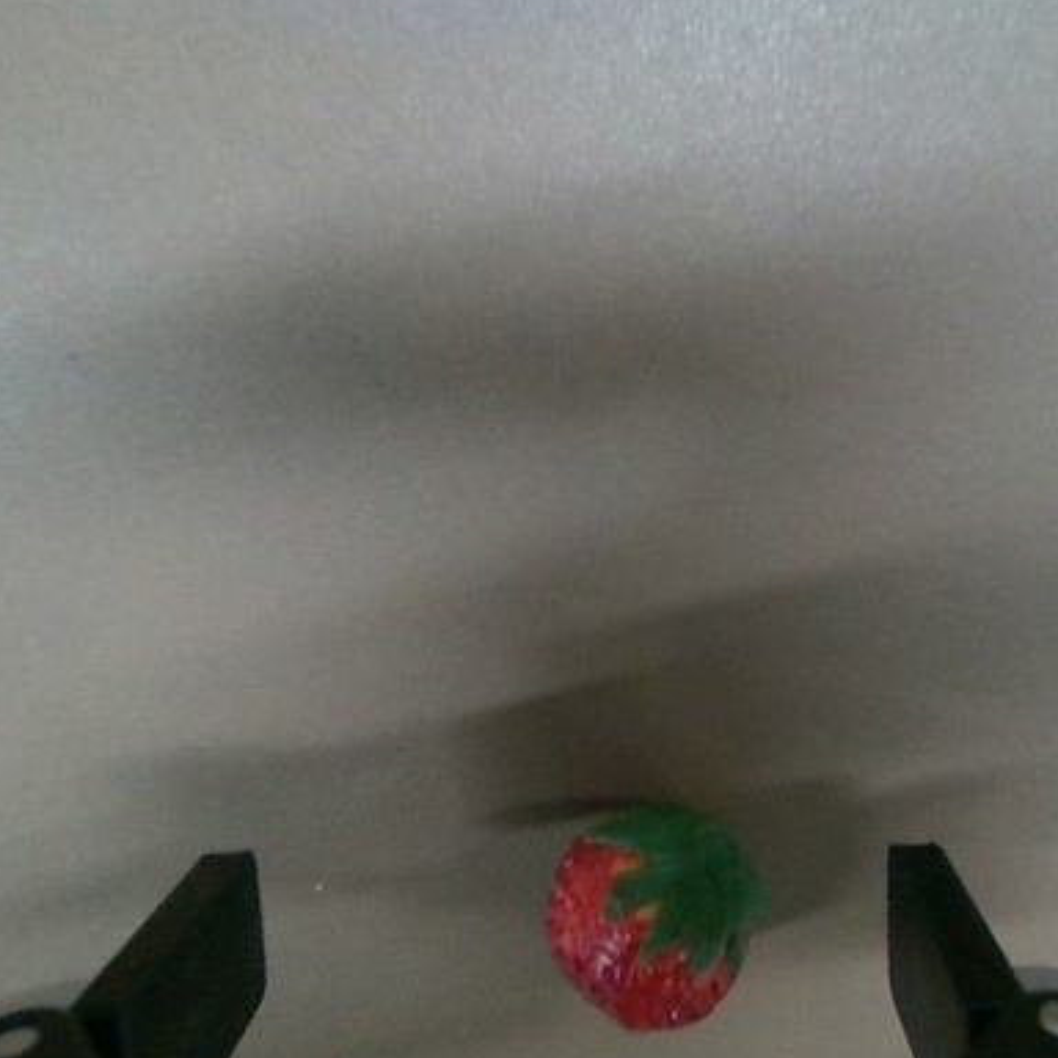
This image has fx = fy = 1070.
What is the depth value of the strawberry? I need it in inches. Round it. 6 in
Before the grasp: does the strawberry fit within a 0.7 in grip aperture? no
